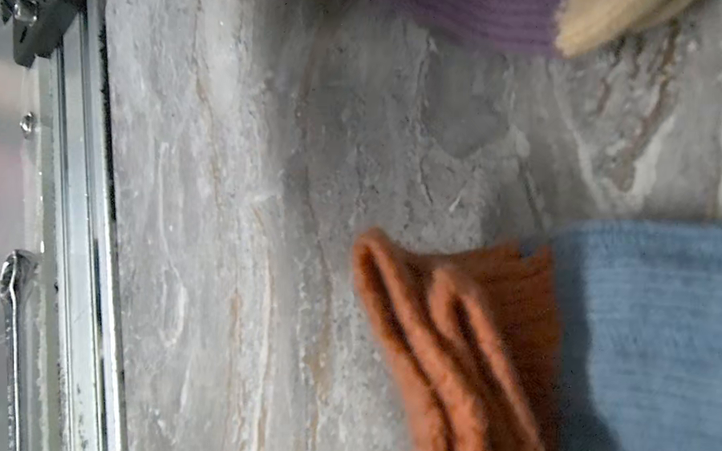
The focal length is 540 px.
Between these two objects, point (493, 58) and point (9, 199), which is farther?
point (9, 199)

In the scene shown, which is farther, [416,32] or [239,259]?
[239,259]

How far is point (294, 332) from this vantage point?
144mm

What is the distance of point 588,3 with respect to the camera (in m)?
0.07

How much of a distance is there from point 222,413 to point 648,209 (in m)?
0.13

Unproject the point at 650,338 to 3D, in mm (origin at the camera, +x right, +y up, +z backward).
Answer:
(39, -14, -66)

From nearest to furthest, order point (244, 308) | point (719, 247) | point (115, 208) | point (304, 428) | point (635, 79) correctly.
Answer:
1. point (719, 247)
2. point (635, 79)
3. point (304, 428)
4. point (244, 308)
5. point (115, 208)

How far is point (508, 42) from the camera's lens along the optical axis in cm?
9.0

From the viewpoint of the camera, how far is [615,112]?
85mm

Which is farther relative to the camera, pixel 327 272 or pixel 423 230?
pixel 327 272

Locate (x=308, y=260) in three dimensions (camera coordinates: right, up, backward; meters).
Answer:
(-0.012, -0.009, -0.143)

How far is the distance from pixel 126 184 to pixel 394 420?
162 mm

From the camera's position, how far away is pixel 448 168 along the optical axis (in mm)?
111

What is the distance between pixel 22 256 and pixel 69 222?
1.39 inches

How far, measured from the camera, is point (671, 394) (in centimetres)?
6.3

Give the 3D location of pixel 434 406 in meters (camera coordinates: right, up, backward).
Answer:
(0.010, -0.023, -0.072)

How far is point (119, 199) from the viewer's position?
0.24 m

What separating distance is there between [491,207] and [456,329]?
0.03m

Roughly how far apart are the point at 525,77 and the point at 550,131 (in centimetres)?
1.2

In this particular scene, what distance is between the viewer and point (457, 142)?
110 millimetres

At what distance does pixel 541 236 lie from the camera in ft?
0.30

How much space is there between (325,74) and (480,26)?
58mm

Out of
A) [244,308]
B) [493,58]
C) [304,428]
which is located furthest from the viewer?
[244,308]
